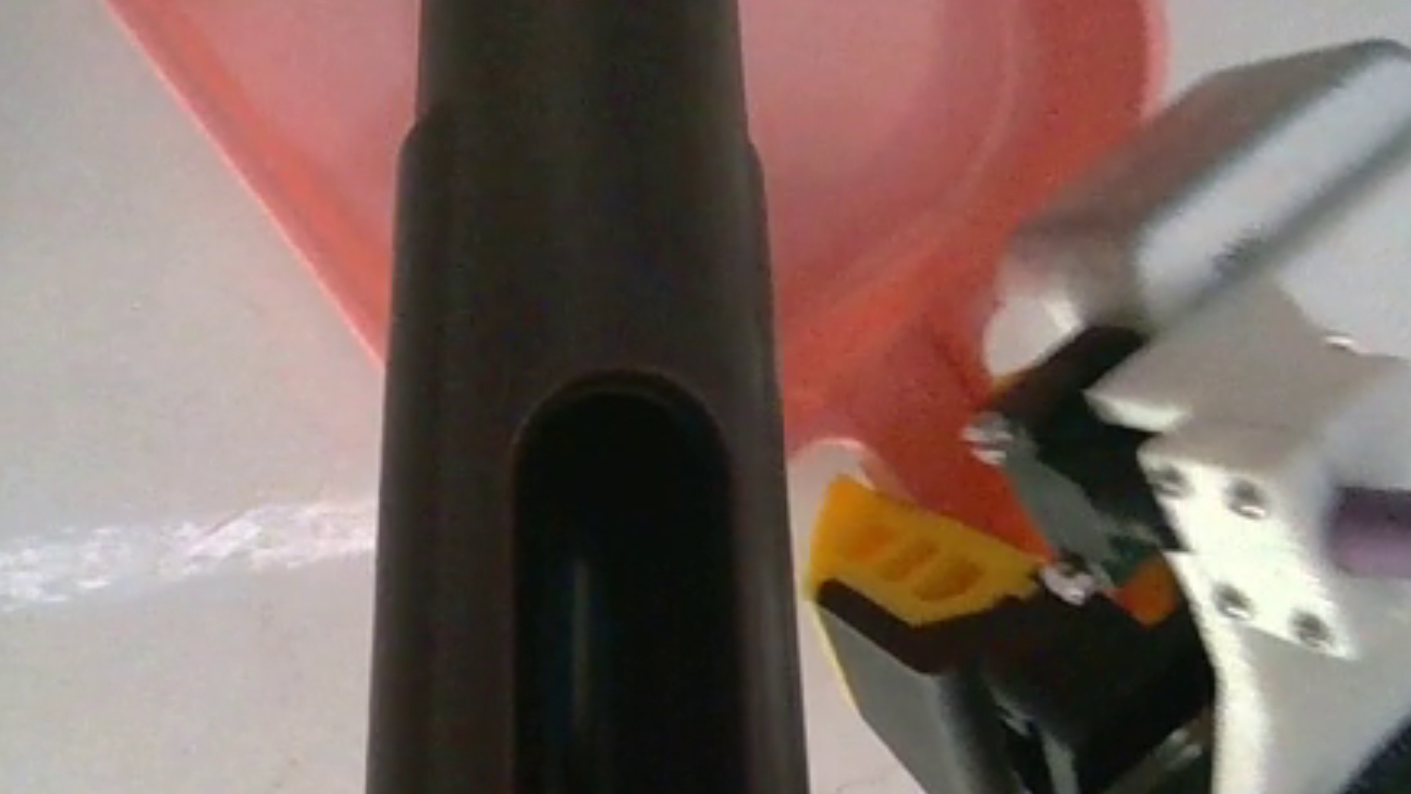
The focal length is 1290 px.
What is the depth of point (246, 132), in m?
0.19
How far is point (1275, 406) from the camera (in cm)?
11.6
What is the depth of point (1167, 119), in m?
0.14
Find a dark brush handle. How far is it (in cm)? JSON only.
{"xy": [576, 380], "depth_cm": 7.0}
